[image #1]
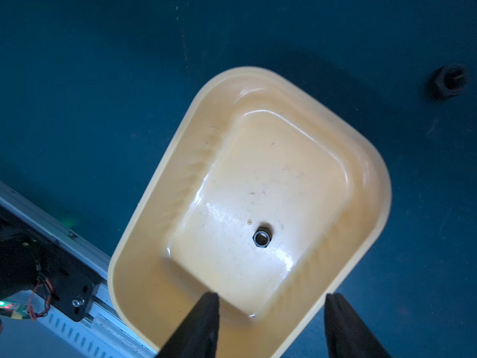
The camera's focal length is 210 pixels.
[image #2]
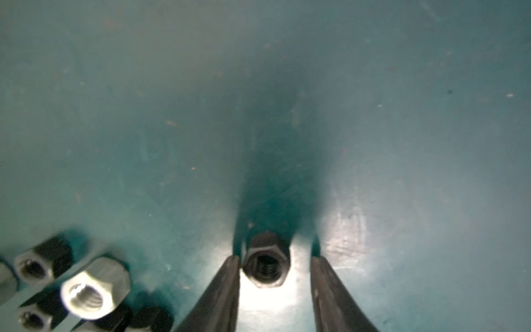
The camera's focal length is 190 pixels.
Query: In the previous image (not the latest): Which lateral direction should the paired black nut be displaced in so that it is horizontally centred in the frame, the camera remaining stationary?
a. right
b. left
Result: b
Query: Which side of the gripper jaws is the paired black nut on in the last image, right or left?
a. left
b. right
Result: a
